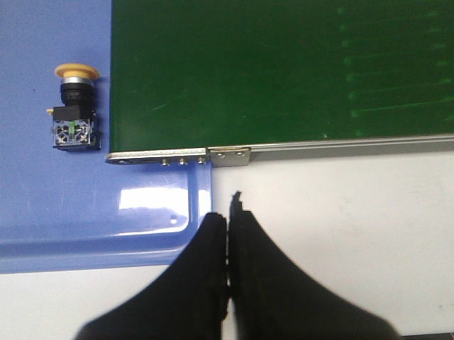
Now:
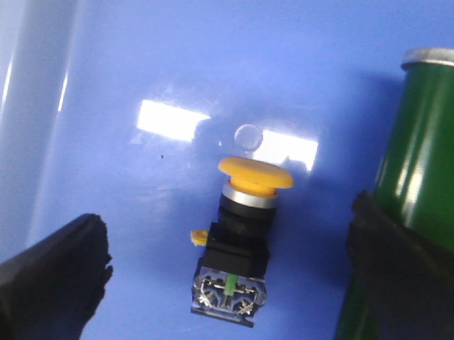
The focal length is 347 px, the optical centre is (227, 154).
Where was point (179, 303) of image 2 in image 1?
[59, 165]
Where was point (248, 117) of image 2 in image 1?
[77, 55]
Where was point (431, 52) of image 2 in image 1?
out of view
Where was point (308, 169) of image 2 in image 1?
hidden
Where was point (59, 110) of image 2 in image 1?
out of view
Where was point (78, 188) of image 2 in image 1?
out of view
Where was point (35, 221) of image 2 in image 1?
out of view
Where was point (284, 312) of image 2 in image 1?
hidden
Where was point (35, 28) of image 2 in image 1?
out of view
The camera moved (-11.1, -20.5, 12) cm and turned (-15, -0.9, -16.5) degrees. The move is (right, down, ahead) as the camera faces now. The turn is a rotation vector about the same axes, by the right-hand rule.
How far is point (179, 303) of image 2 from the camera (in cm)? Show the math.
Same point in image 1: (59, 165)
Lens distortion: small
With the camera's turn undone = (59, 165) rotated by (15, 0.9, 16.5) degrees = (76, 24)
Disparity in y = 24 − 303 = -279 px
Pixels from centre = 24 − 154 = -130 px
Depth = (focal length × move down − pixels from centre × move ahead) ÷ disparity = (347 × (-20.5) − (-130) × 12) ÷ (-279) = (-7113.5 − (-1560)) ÷ (-279) = -5553.5 ÷ (-279) = 19.9 cm
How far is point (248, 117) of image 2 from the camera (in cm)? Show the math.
Same point in image 1: (77, 55)
Lens distortion: small
With the camera's turn undone = (77, 55) rotated by (15, 0.9, 16.5) degrees = (116, -97)
Disparity in y = -97 − 117 = -214 px
Pixels from centre = -97 − 154 = -251 px
Depth = (focal length × move down − pixels from centre × move ahead) ÷ disparity = (347 × (-20.5) − (-251) × 12) ÷ (-214) = (-7113.5 − (-3012)) ÷ (-214) = -4101.5 ÷ (-214) = 19.2 cm
